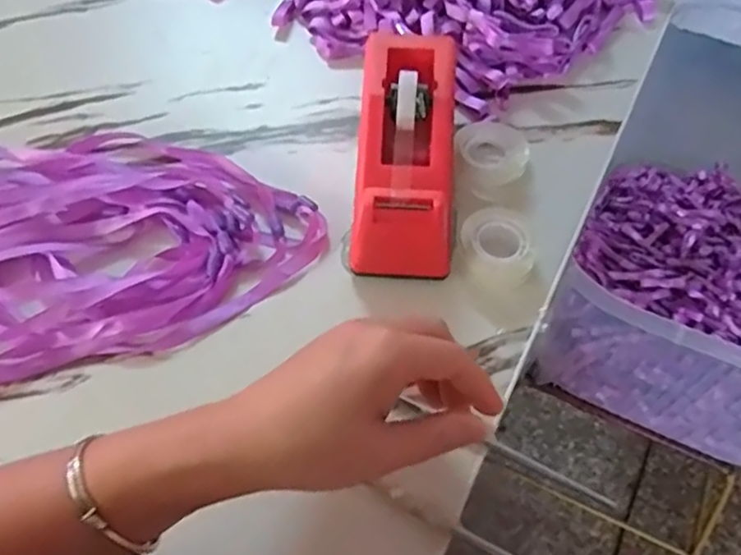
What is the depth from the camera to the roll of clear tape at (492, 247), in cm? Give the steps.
Edge pixels: (497, 206), (497, 287)
True span across the view ≈ 4.9 cm
Apparent span = 287 - 206 = 81 px
Focal length ≈ 640 px
Depth = focal length × true span / apparent span = 640 × 4.9 / 81 = 38.7 cm
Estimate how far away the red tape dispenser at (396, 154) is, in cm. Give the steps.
Edge pixels: (415, 35), (399, 277)
True span across the view ≈ 15.3 cm
Apparent span = √((415 - 399)² + (277 - 35)²) = 243 px
Depth = focal length × true span / apparent span = 640 × 15.3 / 243 = 40.3 cm
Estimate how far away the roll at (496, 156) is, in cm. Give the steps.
Edge pixels: (491, 121), (491, 201)
True span across the view ≈ 5.4 cm
Apparent span = 201 - 121 = 80 px
Depth = focal length × true span / apparent span = 640 × 5.4 / 80 = 43.2 cm
